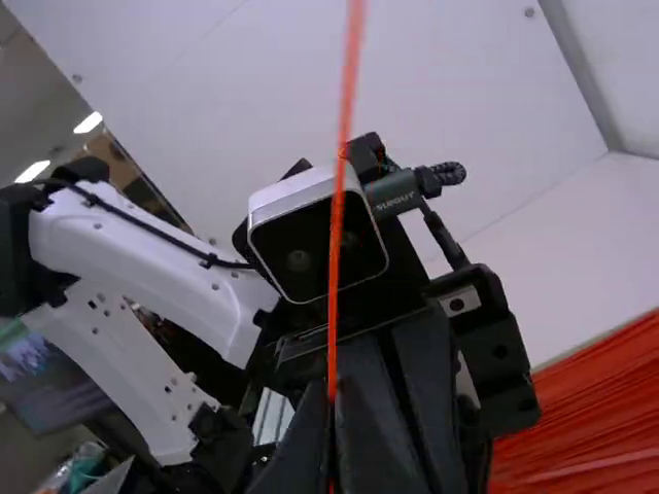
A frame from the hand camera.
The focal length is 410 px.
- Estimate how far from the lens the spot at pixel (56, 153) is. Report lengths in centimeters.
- About 377.7 cm from the camera.
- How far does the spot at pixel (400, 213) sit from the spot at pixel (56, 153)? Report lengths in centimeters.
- The distance is about 456.8 cm.
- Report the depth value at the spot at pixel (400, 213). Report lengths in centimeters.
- It's 14.8 cm away.
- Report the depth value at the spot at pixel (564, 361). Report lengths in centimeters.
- I'd say 44.4 cm.
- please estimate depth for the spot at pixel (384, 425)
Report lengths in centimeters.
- Its depth is about 12.4 cm.
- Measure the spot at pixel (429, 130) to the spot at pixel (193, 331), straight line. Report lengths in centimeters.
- Best guess: 61.9 cm.
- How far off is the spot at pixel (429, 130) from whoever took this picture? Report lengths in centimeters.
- Roughly 75.9 cm.
